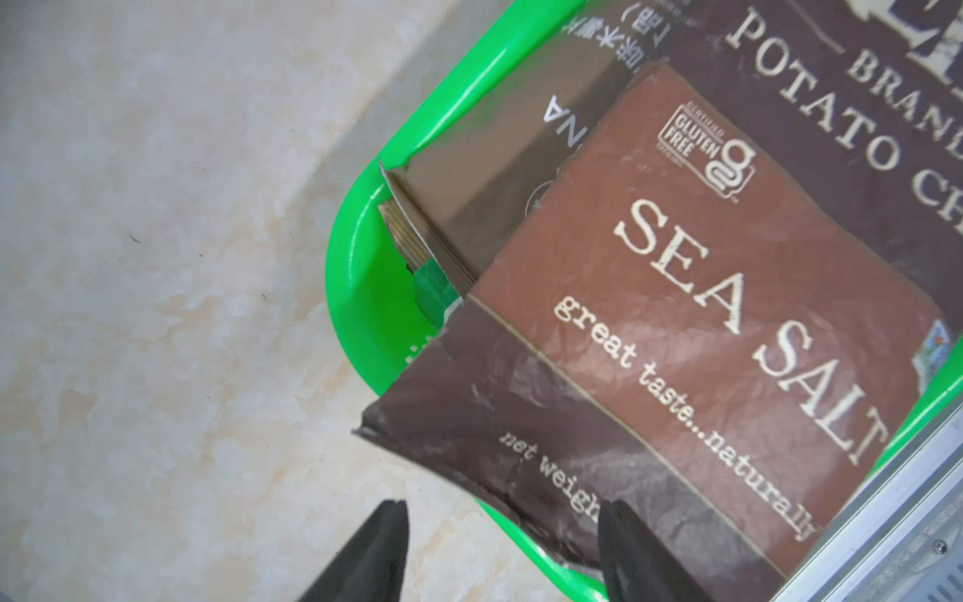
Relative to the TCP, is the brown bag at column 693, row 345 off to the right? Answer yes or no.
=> yes
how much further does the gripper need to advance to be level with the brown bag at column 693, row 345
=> 3.1 cm.
